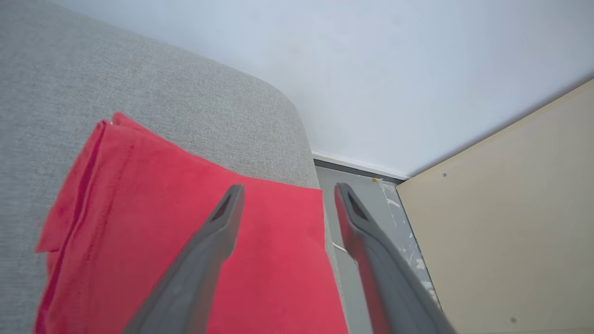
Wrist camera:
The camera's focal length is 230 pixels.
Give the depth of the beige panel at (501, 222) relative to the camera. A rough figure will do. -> Roughly 70 centimetres.
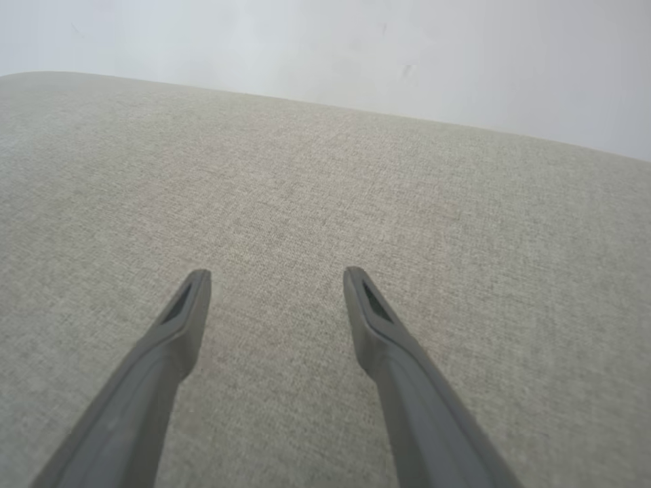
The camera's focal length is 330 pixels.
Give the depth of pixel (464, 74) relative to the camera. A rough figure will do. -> Roughly 39 centimetres.
